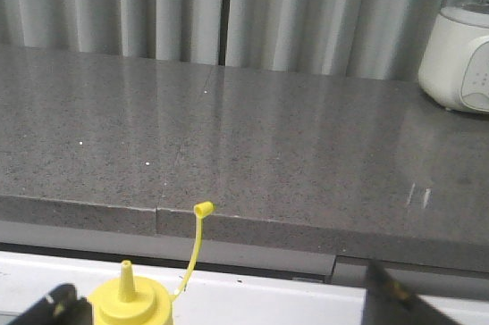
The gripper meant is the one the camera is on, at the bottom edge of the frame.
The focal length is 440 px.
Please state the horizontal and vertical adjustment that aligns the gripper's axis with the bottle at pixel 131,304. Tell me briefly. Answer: The gripper should go 0.059 meters left and 0.100 meters down.
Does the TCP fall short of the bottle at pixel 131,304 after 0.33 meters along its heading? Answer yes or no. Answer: No.
